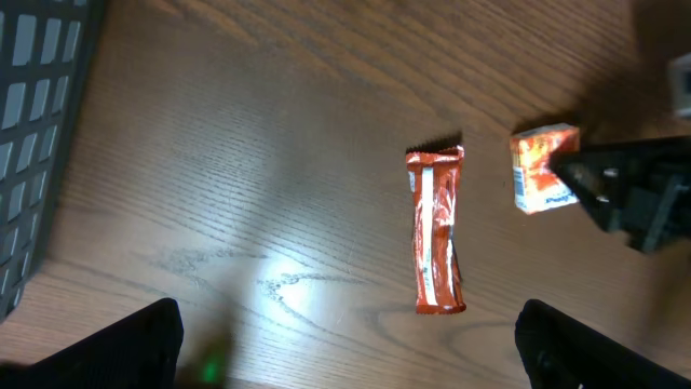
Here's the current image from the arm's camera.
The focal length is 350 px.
1. How far must I translate sideways so my jaws align with the orange packet at column 433, row 166, in cm? No need to be exact.
Right by 8cm.
2. If I'm looking through this camera, how far away is the orange packet at column 433, row 166, in cm? No need to be exact.
31cm.
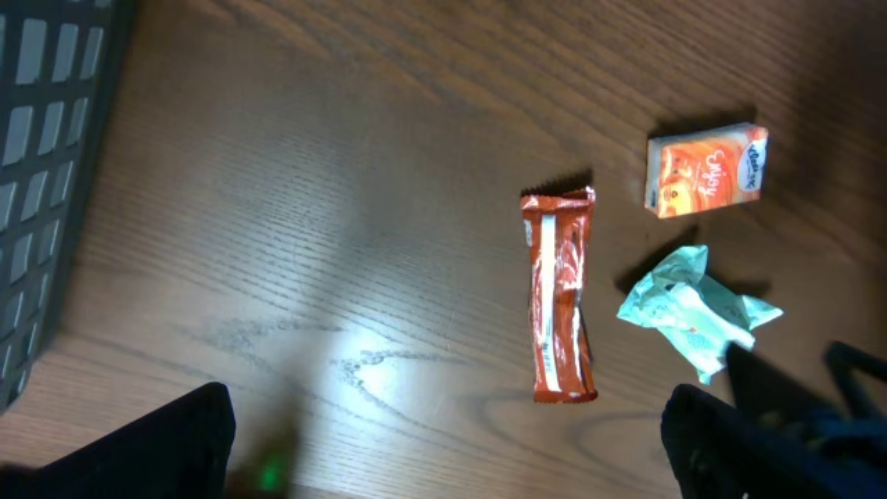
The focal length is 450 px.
3. How far must I translate sideways so my jaws align with the pale teal-and-white foil packet, in cm? No need to be exact.
Right by 17cm.
4. If I'm looking through this camera, how far away is the pale teal-and-white foil packet, in cm? No need to be exact.
32cm.
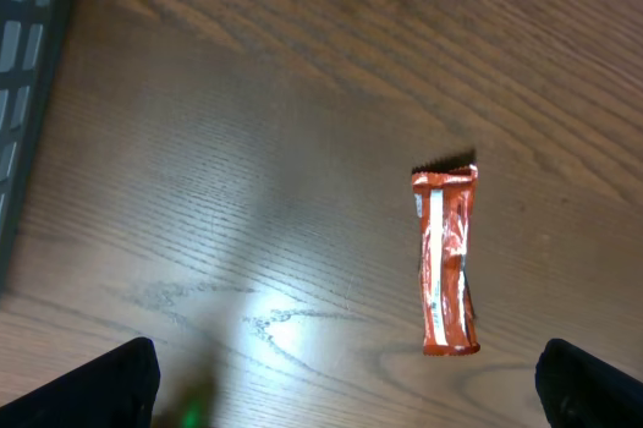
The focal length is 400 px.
5. How far must I translate sideways so my jaws align with the orange packet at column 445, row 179, in cm? No need to be exact.
Right by 8cm.
6. If I'm looking through this camera, how far away is the orange packet, in cm? No need to be exact.
31cm.
